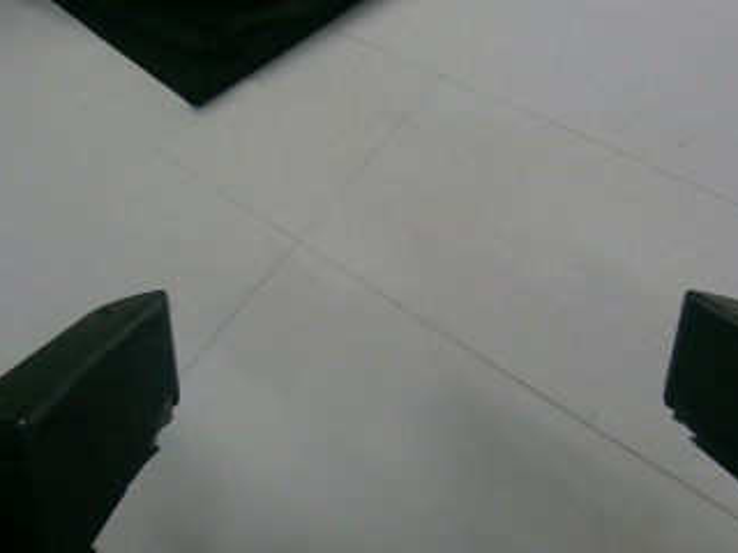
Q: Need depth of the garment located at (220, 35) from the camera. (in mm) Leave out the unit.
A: 210
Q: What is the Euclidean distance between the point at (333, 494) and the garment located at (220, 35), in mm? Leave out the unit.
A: 184
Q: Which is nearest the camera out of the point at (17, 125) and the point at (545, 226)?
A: point at (545, 226)
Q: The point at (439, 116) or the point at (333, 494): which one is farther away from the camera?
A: point at (439, 116)
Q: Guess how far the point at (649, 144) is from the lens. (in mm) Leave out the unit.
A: 182
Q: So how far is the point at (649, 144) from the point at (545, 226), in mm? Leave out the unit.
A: 54
